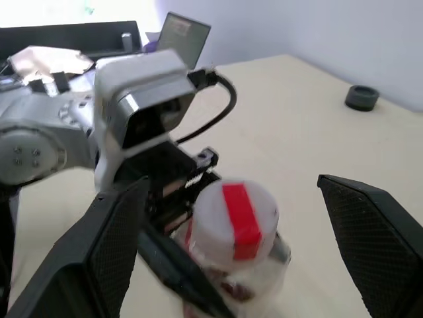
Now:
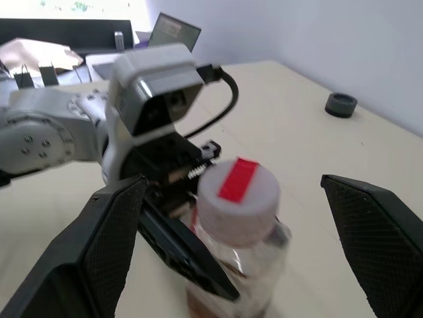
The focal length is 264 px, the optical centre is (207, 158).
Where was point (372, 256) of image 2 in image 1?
on the gripper
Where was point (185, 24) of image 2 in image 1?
[194, 22]
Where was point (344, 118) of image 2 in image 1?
[365, 112]
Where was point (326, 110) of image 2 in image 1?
[346, 104]
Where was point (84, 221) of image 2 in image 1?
on the gripper
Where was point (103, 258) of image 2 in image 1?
on the gripper
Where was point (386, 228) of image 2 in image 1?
on the gripper
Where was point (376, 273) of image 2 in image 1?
on the gripper
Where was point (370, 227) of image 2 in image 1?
on the gripper
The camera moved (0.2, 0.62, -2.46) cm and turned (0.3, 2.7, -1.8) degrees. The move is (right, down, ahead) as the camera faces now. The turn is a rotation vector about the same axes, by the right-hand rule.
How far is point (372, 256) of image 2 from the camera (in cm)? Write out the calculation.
Same point in image 1: it moves with the camera, so can't triangulate
Depth by eye ≈ 7.2 cm
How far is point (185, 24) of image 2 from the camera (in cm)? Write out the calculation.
Same point in image 1: (194, 22)
Lens distortion: small
Without the rotation = (194, 22) rotated by (-0.3, -2.7, 1.8) degrees = (186, 23)
Disparity in x = 186 - 185 = 1 px, too small to triangulate
Depth by eye ≈ 98.0 cm
